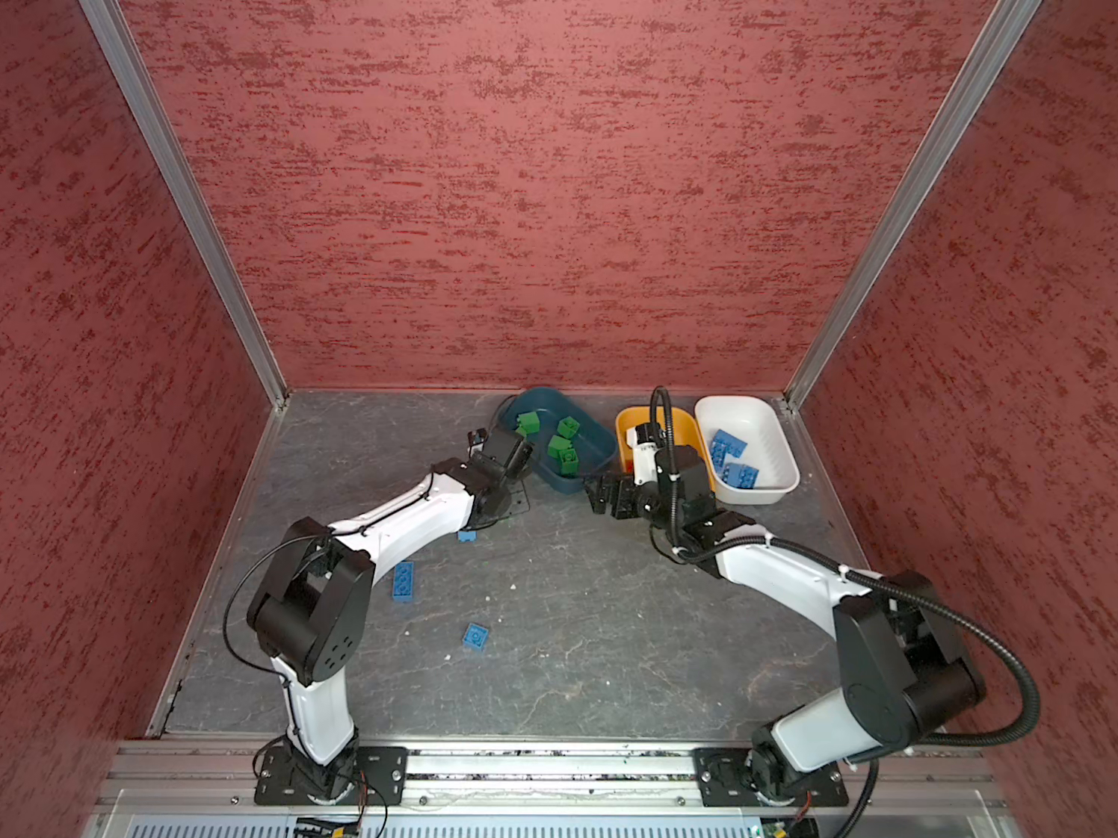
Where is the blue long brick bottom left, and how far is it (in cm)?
(475, 635), 87.5 cm
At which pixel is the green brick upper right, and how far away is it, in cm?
(559, 447), 110.6 cm
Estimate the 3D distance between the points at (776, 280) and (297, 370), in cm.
103.1
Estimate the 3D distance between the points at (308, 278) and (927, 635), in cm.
106.8
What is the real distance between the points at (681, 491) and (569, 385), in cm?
60.8
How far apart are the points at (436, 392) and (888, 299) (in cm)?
90.9
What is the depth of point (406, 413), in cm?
121.1
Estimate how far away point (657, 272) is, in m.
1.021
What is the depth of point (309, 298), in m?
1.085
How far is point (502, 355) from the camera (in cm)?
119.2
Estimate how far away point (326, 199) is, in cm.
92.3
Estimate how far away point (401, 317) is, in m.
1.114
